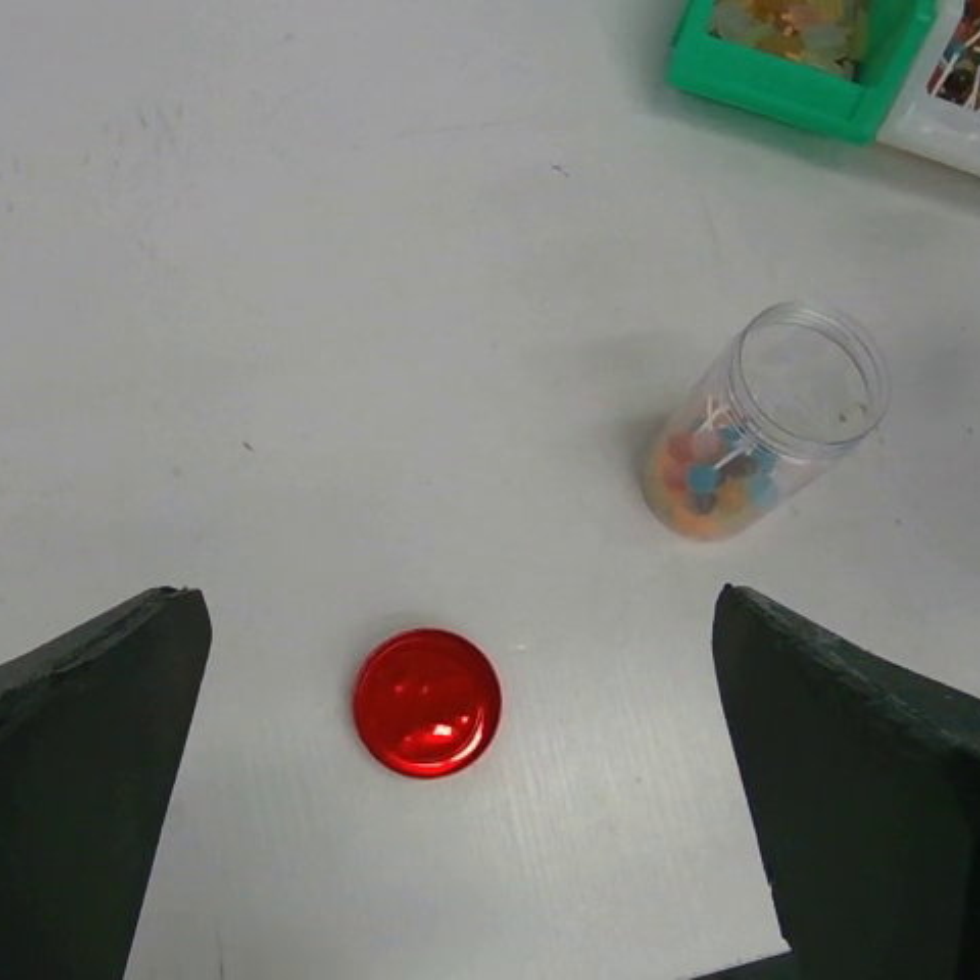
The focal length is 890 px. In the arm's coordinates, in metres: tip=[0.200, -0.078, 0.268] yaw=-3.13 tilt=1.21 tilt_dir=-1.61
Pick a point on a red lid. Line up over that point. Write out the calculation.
Red lid: pixel (429, 682)
Going straight down, the gripper lands at: (395, 724)
Error right in the picture ~ 0.015 m
Error up in the picture ~ 0.019 m
Picture right, in the arm's axes = (cos(yaw), sin(yaw)) = (cos(-3.13), sin(-3.13)) = (-1.000, -0.012)
Picture up, in the arm's axes = (-sin(yaw), cos(yaw)) = (0.012, -1.000)
Move = error right * picture right + error up * picture up = 0.015 * (-1.000, -0.012) + 0.019 * (0.012, -1.000) = (-0.015, -0.019) m
Target = tip + move = (0.200, -0.078) + (-0.015, -0.019) = (0.185, -0.097) m
Length of the move = sqrt((-0.015)**2 + (-0.019)**2) = 0.024 m
Lined up before moving (within 0.02 m)? 0.024 >= 0.02, so no
